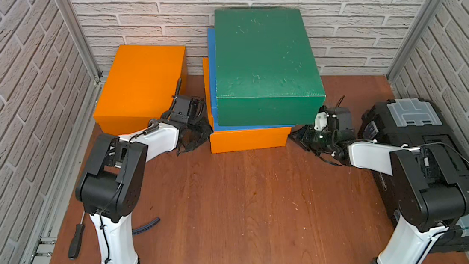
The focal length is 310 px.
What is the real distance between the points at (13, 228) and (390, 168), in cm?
90.8
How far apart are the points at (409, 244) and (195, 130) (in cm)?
55.2
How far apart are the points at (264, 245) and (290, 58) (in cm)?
50.2
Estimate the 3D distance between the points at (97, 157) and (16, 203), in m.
0.455
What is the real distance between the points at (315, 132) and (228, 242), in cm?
38.9
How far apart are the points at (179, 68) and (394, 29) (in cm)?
78.9
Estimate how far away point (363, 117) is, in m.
0.975
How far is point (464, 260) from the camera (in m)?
0.828
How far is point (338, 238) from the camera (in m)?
0.848
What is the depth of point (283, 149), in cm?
102.2
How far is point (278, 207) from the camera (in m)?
0.900
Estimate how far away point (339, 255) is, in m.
0.822
